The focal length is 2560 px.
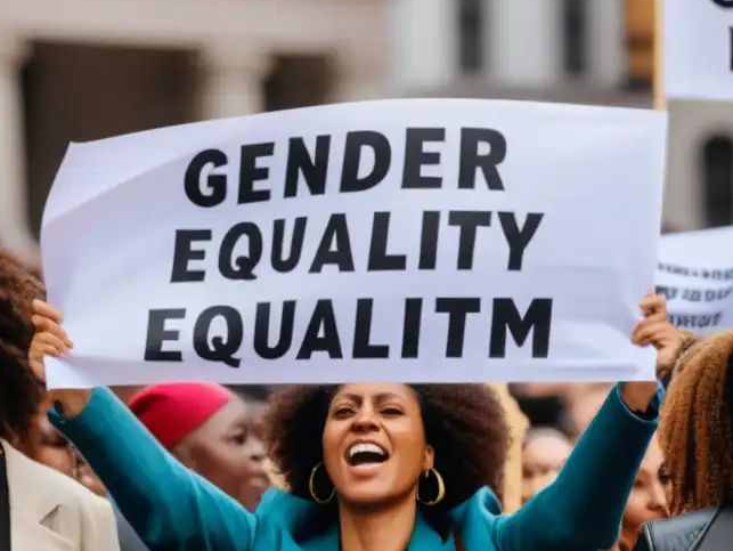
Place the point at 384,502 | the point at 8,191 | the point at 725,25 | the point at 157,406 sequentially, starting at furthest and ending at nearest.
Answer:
the point at 8,191
the point at 725,25
the point at 157,406
the point at 384,502

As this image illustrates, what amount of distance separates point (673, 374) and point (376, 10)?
25323 millimetres

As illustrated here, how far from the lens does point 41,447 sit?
21.2ft

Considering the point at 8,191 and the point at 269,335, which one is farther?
the point at 8,191

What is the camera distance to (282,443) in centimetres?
510

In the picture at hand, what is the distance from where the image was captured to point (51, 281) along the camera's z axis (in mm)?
5151

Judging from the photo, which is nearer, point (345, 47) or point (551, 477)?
point (551, 477)

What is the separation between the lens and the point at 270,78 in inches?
1267

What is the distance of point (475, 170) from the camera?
4954mm

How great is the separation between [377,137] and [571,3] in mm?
33999

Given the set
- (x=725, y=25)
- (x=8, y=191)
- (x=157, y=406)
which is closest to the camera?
(x=157, y=406)

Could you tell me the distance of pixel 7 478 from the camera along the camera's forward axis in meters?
5.03

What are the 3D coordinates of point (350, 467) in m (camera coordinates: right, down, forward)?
(-0.03, 0.36, 4.80)

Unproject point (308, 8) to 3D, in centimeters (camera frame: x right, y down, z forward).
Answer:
(-68, -313, 3002)

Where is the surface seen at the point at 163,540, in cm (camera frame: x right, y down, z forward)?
(-38, 50, 484)

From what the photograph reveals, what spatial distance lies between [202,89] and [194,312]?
24.5 meters

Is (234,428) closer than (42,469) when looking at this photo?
No

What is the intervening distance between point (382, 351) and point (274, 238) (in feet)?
1.14

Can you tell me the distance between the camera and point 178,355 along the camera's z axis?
16.5ft

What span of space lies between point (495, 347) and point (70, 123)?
26280 mm

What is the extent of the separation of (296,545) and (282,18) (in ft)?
82.8

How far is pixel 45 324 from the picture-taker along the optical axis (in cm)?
495

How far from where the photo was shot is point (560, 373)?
15.9ft
